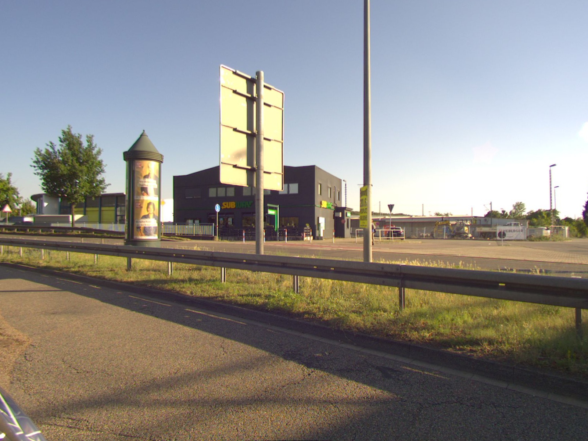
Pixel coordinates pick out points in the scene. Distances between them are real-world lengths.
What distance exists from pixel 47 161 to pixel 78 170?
3.03m

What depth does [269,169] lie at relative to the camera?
10.9 metres

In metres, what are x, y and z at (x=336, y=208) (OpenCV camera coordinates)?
(5.02, -1.42, 43.56)

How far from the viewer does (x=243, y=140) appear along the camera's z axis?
10068mm

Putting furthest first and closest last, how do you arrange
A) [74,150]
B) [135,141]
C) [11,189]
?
[11,189] → [74,150] → [135,141]

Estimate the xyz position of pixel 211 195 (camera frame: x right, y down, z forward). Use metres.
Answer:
(-9.44, -2.77, 41.80)

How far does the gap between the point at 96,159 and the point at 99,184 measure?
7.83 feet

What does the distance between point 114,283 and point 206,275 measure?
2.09 m

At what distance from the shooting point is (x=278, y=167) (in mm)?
11228

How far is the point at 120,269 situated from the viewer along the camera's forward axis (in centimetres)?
1025

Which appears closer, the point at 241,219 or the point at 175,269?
the point at 175,269

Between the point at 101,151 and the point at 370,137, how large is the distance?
115 ft

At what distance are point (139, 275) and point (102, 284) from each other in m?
0.94

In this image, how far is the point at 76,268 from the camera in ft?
36.0

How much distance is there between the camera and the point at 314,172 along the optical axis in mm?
36983

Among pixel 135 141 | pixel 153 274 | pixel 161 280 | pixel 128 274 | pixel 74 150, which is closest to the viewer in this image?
pixel 161 280

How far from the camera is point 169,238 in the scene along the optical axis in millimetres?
32656

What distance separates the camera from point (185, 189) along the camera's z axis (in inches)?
1696

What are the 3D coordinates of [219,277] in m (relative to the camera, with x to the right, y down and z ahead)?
(-1.85, 1.38, 9.14)

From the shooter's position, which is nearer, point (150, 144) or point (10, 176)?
point (150, 144)

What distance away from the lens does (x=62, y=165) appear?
3416 cm

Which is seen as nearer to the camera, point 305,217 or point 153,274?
point 153,274

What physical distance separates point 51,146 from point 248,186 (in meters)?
33.7
